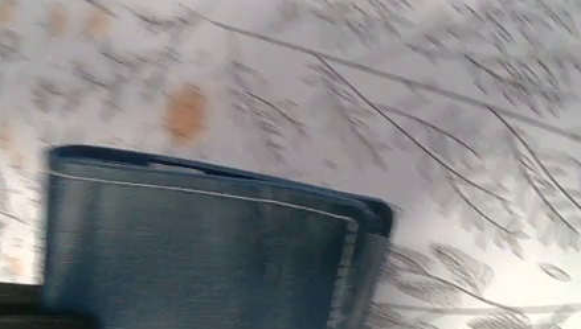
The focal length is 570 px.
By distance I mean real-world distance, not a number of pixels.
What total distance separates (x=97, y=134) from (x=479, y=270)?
167 mm

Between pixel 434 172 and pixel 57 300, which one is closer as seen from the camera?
pixel 57 300

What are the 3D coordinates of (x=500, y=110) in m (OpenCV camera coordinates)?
(0.055, -0.014, 0.154)

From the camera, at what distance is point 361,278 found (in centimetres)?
12.5

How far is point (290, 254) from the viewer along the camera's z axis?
12.3cm

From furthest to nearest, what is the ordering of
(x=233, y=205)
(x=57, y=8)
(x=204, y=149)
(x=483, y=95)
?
1. (x=57, y=8)
2. (x=204, y=149)
3. (x=483, y=95)
4. (x=233, y=205)

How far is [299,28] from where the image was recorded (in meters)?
0.189

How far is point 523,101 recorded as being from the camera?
151 millimetres

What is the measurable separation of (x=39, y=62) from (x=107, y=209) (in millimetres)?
175

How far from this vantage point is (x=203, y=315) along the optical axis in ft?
0.423

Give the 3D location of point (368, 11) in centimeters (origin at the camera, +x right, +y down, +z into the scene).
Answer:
(2.3, -4.5, 17.5)

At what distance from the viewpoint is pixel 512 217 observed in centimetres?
15.2

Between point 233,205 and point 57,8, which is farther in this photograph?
point 57,8

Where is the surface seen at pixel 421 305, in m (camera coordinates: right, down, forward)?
(0.038, 0.041, 0.164)

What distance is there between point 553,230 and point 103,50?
18.6 centimetres

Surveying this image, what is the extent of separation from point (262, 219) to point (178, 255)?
0.070 ft

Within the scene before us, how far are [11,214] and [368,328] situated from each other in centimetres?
20.2

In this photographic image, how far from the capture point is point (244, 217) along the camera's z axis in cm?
12.1

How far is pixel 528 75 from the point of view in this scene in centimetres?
15.1

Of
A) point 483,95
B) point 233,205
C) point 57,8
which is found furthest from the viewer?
point 57,8

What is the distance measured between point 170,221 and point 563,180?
0.319ft

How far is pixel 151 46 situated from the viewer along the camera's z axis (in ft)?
0.742

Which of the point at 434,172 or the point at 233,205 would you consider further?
the point at 434,172
